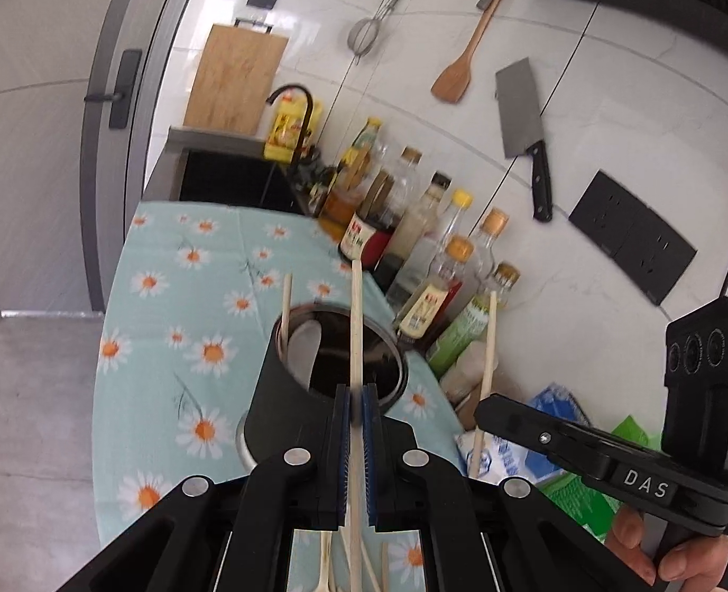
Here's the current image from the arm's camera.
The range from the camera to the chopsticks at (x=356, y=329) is 0.132 m.
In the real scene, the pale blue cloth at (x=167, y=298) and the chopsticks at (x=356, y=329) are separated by 0.381 m, point to point.
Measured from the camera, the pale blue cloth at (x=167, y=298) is 0.399 m away.
